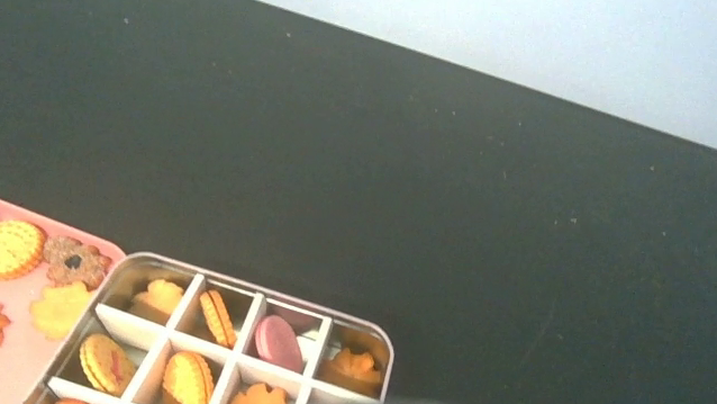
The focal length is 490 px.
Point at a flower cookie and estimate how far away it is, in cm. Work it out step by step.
Pixel: (74, 259)
Opposite edges: (66, 284), (82, 243)
Size in the image = sqrt((82 - 66)^2 + (284 - 243)^2) = 44 px
True size ≈ 3.2 cm
Depth = focal length * true size / size in the image = 490 * 3.2 / 44 = 35.6 cm
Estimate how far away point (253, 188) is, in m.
0.419
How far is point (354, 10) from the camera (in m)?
0.576
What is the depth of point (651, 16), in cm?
48.1
